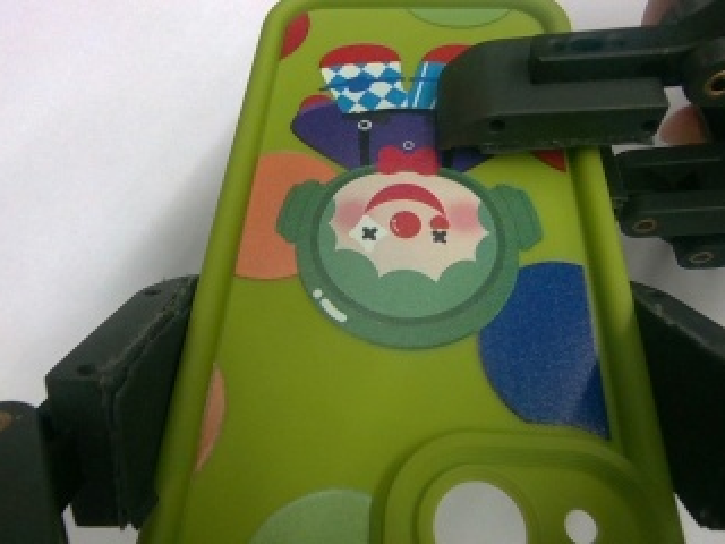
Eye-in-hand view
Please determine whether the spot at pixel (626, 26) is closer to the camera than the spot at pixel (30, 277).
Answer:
No.
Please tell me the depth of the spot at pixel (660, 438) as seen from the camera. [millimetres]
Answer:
Along the camera's viewing axis, the spot at pixel (660, 438) is 74 mm out.
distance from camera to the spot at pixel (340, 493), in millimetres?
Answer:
From where the picture was taken, the spot at pixel (340, 493) is about 72 mm away.
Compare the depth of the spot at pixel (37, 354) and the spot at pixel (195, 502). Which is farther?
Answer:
Of the spot at pixel (37, 354) and the spot at pixel (195, 502), the more distant from the viewpoint is the spot at pixel (37, 354).
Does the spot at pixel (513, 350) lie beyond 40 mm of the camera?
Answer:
Yes.
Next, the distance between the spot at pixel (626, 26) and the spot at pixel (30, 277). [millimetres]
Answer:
The Euclidean distance from the spot at pixel (626, 26) to the spot at pixel (30, 277) measures 289 mm.
